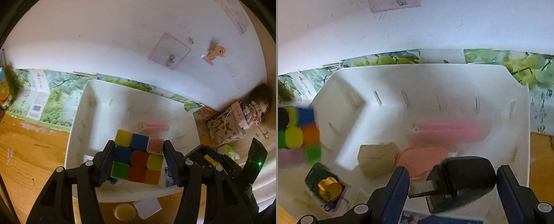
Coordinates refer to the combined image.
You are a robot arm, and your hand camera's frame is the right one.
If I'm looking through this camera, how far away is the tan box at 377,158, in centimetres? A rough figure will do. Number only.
26

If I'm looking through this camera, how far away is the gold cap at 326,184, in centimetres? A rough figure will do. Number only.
22

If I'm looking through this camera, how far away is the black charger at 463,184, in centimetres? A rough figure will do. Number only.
10

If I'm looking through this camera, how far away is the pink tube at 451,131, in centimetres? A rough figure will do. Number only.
26

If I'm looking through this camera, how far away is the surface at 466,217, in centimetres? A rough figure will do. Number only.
15

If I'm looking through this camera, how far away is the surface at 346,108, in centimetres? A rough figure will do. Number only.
36

